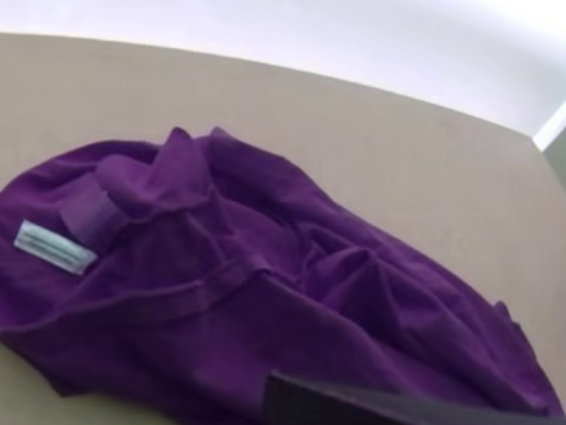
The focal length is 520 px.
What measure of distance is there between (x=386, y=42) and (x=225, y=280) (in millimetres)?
538

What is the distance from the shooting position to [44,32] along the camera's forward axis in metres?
0.50

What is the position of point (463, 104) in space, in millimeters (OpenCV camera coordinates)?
(343, -196, 906)

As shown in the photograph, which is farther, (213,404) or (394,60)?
(394,60)

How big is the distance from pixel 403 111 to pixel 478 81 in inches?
10.73

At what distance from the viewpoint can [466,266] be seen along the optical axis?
545 millimetres

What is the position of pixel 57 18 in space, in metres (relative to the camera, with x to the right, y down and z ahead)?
(-0.228, -0.215, 0.494)

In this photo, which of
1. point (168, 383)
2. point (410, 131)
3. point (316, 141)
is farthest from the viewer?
point (410, 131)

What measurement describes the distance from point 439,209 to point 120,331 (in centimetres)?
42.3

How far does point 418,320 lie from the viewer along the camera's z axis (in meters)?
0.36

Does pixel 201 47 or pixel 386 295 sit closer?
pixel 386 295

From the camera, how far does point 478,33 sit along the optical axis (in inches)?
30.05

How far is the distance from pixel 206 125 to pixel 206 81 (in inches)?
2.80

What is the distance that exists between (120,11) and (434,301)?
42.8 cm

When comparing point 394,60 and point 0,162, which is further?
point 394,60

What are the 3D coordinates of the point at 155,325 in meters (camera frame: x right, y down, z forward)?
(-0.068, 0.061, 0.270)

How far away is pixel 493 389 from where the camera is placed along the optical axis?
0.37m

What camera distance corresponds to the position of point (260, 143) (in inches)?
19.57

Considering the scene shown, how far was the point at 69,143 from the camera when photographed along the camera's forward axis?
0.39m

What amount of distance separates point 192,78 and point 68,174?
0.22m

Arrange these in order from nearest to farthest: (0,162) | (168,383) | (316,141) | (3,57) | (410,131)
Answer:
1. (168,383)
2. (0,162)
3. (3,57)
4. (316,141)
5. (410,131)

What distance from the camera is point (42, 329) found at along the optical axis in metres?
0.25

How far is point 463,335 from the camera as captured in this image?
36.9cm
